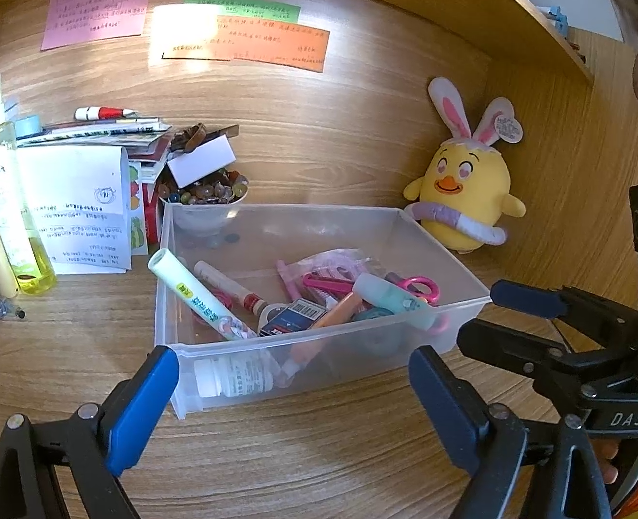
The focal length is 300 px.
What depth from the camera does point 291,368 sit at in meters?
0.169

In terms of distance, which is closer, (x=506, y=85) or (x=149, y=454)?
(x=149, y=454)

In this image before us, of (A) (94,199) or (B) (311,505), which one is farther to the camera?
(A) (94,199)

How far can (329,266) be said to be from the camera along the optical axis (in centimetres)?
29.3

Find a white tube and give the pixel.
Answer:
[198, 300]

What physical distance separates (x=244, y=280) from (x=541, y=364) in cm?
25.8

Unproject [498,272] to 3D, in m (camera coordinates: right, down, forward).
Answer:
(0.301, 0.019, 0.430)

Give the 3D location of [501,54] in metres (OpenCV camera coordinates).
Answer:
(0.337, -0.366, 0.359)

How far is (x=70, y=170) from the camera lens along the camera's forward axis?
0.173 metres

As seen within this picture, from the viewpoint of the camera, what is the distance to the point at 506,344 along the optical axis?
0.107m

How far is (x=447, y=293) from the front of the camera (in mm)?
273

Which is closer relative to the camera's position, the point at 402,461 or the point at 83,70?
the point at 402,461

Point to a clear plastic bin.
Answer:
(449,264)

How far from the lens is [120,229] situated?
22.5cm

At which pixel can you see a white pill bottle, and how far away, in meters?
(237, 378), 0.157 meters

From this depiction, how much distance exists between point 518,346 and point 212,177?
1.094 feet

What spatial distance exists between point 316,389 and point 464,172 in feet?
1.156

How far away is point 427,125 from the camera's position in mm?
441

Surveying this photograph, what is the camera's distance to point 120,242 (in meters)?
0.235

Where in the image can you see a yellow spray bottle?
[9,196]

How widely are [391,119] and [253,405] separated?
0.427 metres

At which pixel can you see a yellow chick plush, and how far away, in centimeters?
[464,201], 37.9 centimeters
